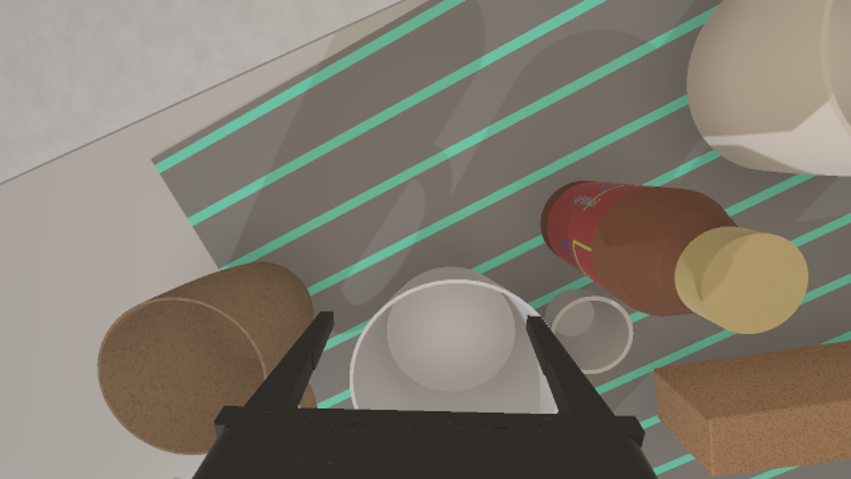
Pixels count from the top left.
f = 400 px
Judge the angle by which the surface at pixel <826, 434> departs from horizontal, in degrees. 0
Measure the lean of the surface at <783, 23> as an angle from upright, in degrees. 1
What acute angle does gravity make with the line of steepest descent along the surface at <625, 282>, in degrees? 25
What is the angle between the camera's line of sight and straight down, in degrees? 10
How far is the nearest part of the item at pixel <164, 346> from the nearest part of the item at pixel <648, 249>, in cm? 15
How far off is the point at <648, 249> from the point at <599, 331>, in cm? 12
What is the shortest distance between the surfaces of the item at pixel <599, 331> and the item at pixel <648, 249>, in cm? 1
